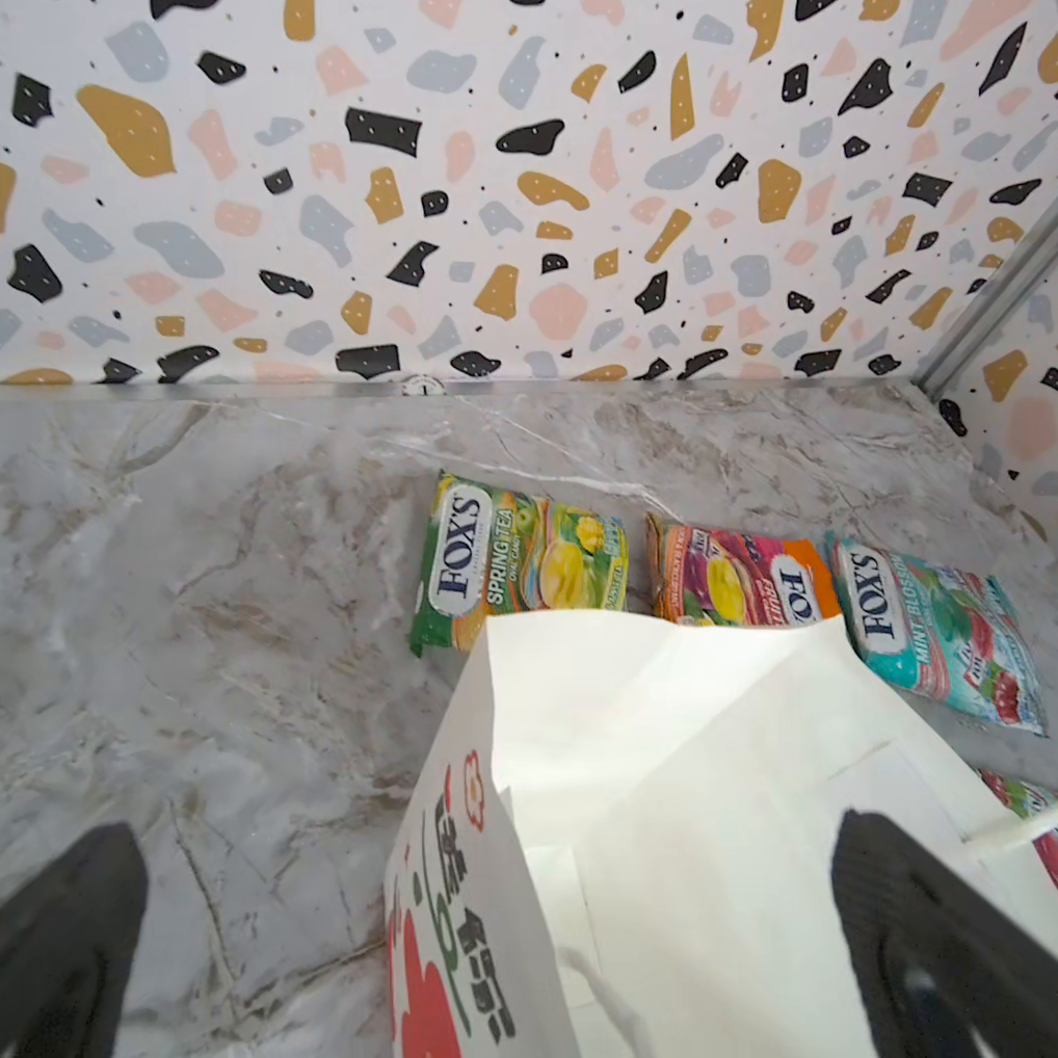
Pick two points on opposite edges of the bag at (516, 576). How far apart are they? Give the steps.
True span ≈ 14.4 cm
Endpoints: (426, 562), (626, 593)
Span in the image = √((626 − 426)² + (593 − 562)²) = 202 px
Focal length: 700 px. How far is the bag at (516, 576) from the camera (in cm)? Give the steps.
Depth = focal length × true span / span in the image = 700 × 14.4 / 202 = 49.9 cm
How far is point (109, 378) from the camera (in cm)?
56.6
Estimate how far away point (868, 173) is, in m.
0.612
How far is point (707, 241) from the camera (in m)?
0.621
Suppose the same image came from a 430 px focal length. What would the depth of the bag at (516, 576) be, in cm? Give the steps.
Depth = focal length × true span / span in the image = 430 × 14.4 / 202 = 30.7 cm
